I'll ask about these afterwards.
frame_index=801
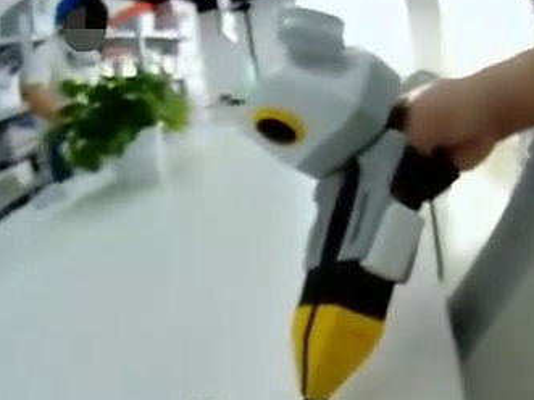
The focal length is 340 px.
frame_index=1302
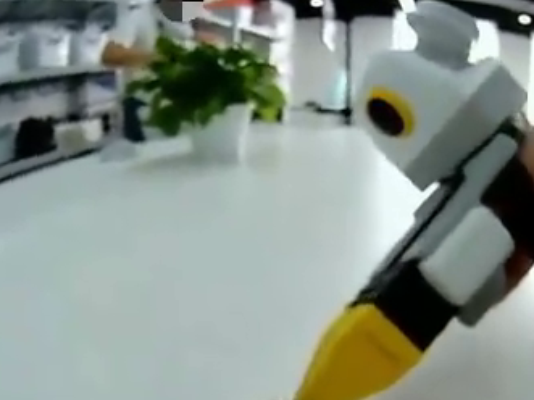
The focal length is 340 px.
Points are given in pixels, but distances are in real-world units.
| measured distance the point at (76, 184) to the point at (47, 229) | 28.7 centimeters |
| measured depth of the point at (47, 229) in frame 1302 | 38.9 centimeters |
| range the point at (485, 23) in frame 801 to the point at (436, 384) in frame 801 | 523.1 centimeters |
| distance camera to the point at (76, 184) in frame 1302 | 64.5 centimeters |
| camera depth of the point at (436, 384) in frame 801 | 17.0 centimeters |
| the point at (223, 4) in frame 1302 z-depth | 346.3 centimeters |
